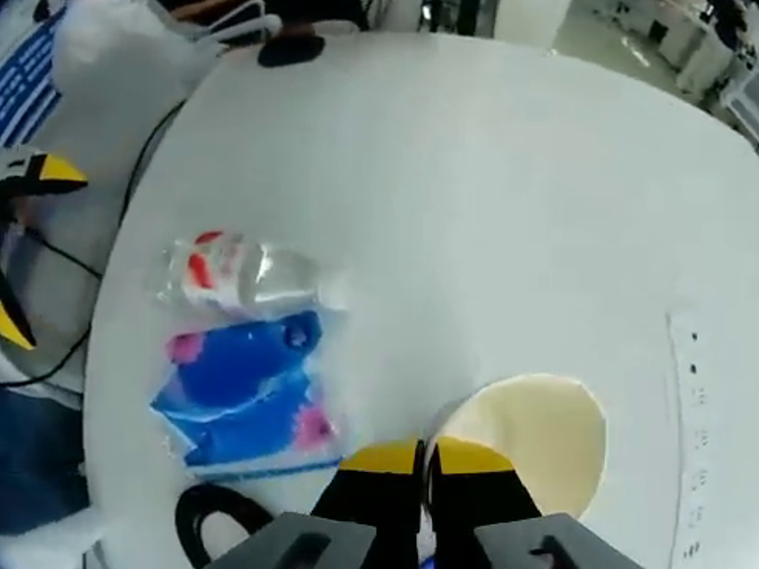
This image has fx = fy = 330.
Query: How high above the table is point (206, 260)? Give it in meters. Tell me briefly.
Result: Relative to the table, the height of point (206, 260) is 0.056 m.
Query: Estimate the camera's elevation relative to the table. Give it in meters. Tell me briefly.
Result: The camera is 0.221 m above the table.
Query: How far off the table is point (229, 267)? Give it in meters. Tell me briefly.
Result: Point (229, 267) is 0.056 m above the table.
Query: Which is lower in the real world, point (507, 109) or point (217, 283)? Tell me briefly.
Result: Of point (507, 109) and point (217, 283), point (507, 109) is lower.
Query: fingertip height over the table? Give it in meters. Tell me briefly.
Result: To bring its tips level with the table, the hand must descend 0.083 m.
